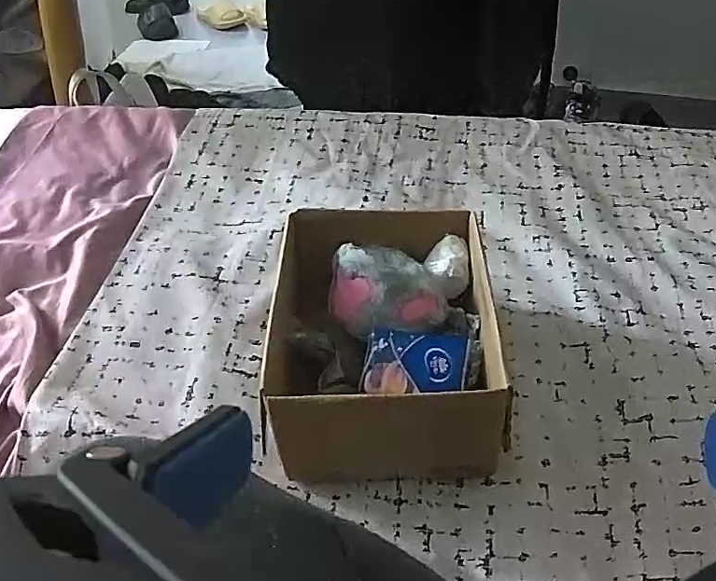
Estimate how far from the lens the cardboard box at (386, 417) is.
421 millimetres

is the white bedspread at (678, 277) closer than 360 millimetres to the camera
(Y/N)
N

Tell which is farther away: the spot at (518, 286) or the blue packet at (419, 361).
the spot at (518, 286)

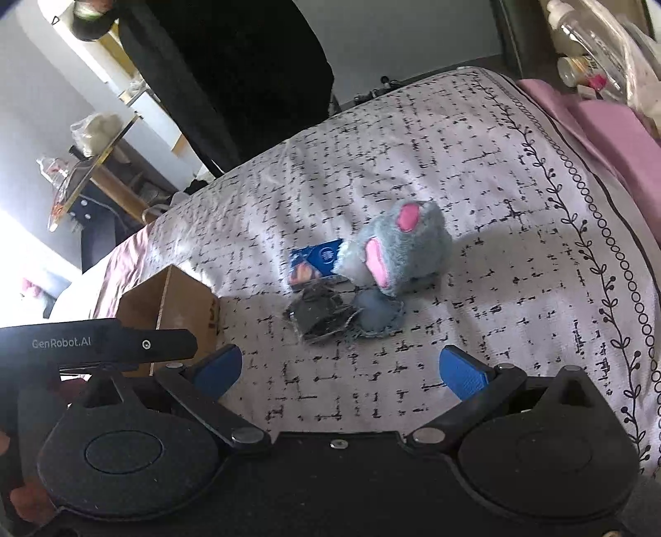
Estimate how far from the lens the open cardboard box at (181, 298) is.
350 millimetres

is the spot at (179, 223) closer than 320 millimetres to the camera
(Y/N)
N

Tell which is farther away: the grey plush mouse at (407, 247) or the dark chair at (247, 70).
the dark chair

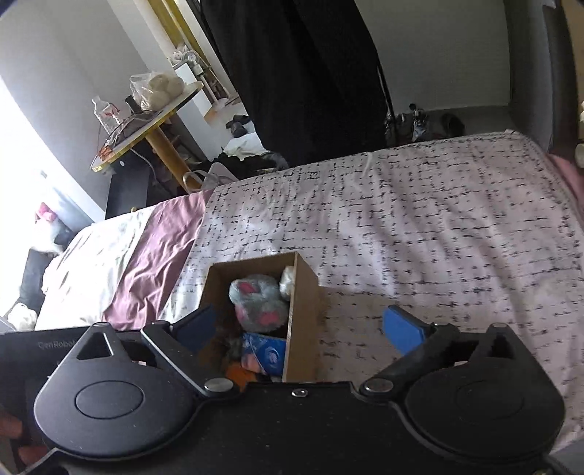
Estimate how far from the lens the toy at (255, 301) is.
354 millimetres

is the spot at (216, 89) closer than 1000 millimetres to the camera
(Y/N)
N

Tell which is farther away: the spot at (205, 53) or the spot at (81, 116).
the spot at (205, 53)

